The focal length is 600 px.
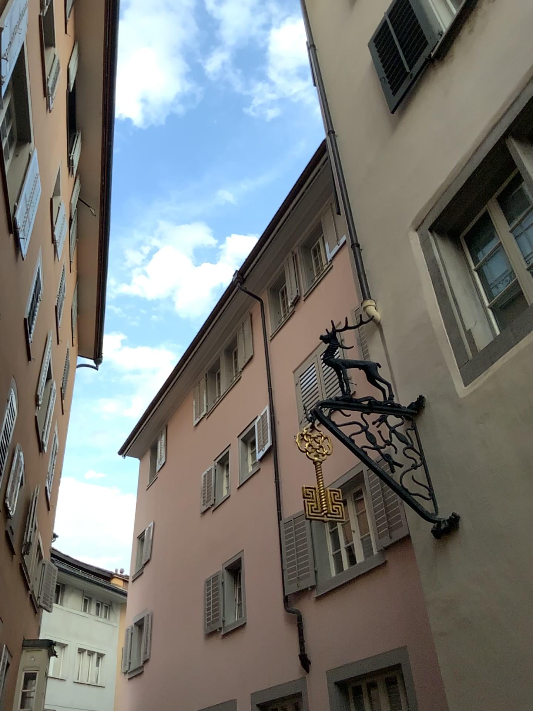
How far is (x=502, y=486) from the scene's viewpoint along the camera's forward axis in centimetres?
342

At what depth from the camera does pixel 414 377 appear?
454cm

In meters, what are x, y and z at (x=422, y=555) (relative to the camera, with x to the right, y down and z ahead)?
(1.07, 1.40, 4.14)

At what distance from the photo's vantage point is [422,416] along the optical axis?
4.30 meters

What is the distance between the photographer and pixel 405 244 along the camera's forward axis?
4.91 m

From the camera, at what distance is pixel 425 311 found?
4.44 meters

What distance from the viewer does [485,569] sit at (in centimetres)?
346

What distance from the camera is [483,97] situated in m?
4.19

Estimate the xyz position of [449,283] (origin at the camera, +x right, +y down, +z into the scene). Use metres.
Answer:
(1.33, -0.51, 4.34)

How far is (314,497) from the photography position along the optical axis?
374 cm

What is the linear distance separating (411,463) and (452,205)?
1.94 m

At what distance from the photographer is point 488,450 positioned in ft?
11.8

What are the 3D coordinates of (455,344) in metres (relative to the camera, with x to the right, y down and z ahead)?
(1.29, -0.06, 4.11)

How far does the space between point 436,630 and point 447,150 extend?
3435 mm
